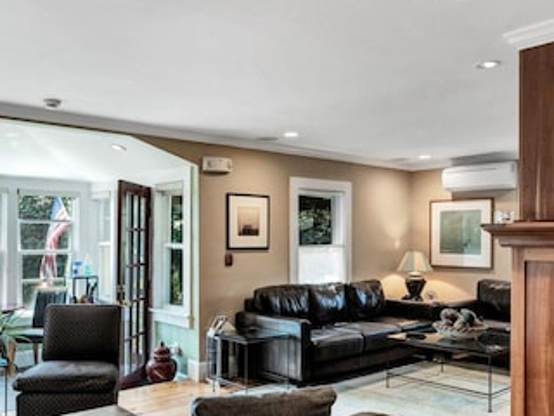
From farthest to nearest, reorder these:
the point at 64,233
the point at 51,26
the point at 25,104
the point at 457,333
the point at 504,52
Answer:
the point at 64,233
the point at 457,333
the point at 25,104
the point at 504,52
the point at 51,26

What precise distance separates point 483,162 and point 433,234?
1.10m

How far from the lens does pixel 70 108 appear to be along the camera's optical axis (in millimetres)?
4288

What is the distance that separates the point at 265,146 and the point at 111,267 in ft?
7.79

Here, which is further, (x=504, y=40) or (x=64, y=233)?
(x=64, y=233)

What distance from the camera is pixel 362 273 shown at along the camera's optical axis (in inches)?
275

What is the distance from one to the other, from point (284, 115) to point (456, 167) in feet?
10.6

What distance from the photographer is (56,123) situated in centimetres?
442

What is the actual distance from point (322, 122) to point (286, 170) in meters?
1.38

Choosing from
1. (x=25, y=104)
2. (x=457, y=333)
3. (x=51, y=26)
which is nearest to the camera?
(x=51, y=26)

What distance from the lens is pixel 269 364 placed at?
5293 millimetres

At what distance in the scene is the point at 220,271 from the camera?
218 inches

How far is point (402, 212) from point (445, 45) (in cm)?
469

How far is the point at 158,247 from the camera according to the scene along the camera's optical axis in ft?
19.6

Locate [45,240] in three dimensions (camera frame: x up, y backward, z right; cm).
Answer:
(-39, -670, -281)

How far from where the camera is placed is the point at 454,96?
415 centimetres

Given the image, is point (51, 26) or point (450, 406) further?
point (450, 406)

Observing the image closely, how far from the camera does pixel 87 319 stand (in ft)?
13.6

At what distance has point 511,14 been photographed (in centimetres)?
268

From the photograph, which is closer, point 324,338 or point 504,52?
point 504,52

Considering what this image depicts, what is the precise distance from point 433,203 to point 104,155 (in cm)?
416

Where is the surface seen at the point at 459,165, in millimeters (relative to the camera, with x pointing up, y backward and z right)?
(489, -7137, 2194)

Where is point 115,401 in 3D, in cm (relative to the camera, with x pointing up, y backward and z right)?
(-135, -379, -113)
